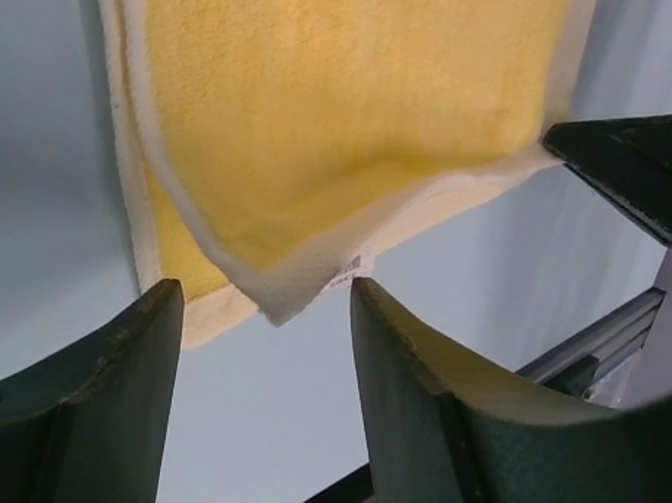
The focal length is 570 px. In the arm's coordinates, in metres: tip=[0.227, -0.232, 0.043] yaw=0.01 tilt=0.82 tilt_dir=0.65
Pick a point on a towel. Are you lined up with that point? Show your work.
Towel: at (345, 47)
Going straight down, the gripper lands at: (236, 272)
Error right in the picture ≈ 0.061 m
Error up in the picture ≈ 0.052 m
Picture right, in the arm's axes = (cos(yaw), sin(yaw)) = (cos(0.01), sin(0.01)) = (1.000, 0.010)
Picture up, in the arm's axes = (-sin(yaw), cos(yaw)) = (-0.010, 1.000)
Move = error right · picture right + error up · picture up = 0.061 · (1.000, 0.010) + 0.052 · (-0.010, 1.000) = (0.060, 0.053) m
Goal = tip + move = (0.227, -0.232) + (0.060, 0.053) = (0.287, -0.179) m
Distance to move = √(0.060² + 0.053²) = 0.080 m
Lined up (within 0.02 m)? 0.080 ≥ 0.02, so no
